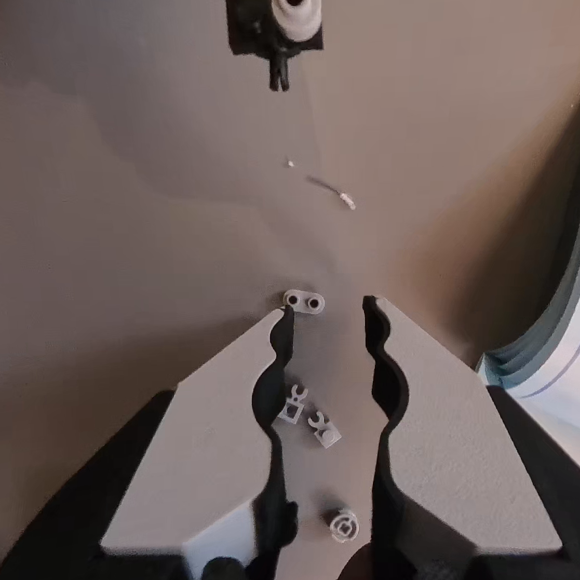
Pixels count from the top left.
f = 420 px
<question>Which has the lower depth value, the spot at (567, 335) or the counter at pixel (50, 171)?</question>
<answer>the spot at (567, 335)</answer>
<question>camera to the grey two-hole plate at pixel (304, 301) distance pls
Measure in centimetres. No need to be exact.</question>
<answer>16 centimetres</answer>
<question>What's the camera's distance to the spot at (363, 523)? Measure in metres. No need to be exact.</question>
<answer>0.16 metres</answer>
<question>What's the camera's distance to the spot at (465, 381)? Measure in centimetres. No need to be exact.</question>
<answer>9 centimetres</answer>
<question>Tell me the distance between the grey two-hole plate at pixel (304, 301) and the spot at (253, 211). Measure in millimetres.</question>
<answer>39 millimetres</answer>
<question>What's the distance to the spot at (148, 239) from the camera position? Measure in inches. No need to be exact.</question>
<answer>6 inches</answer>
